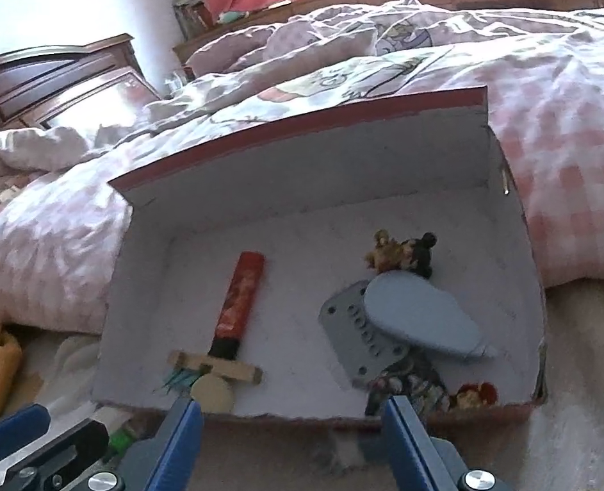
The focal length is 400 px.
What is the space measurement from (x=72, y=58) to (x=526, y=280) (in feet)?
6.156

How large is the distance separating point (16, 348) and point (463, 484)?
0.497 metres

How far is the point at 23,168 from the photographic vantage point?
2.261 feet

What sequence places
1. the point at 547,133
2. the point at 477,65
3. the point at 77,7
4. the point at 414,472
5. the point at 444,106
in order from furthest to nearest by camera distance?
the point at 77,7
the point at 477,65
the point at 547,133
the point at 444,106
the point at 414,472

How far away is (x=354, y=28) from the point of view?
3.010ft

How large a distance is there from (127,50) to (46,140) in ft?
4.598

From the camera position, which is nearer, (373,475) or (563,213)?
(373,475)

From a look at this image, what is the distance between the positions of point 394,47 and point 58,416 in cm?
94.5

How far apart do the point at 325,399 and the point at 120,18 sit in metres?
2.288

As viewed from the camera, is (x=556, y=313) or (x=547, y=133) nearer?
(x=556, y=313)

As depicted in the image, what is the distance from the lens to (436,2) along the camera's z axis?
1823mm

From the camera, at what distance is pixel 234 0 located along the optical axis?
209.6 cm

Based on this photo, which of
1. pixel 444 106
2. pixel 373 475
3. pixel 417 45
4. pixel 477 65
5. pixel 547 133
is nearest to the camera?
pixel 373 475

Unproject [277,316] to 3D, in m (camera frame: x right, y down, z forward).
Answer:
(-0.017, 0.048, 0.265)

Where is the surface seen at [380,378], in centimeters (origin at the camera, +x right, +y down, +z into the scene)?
(3.7, 6.1, 17.4)

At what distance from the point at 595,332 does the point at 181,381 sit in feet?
0.922

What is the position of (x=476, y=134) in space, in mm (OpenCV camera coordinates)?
(107, -72, 221)

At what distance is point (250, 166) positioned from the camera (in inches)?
10.56

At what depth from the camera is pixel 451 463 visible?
78 mm

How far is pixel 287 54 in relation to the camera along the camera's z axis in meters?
0.540

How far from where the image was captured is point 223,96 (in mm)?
565

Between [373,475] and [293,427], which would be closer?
[373,475]

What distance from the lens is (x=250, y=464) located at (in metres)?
0.206
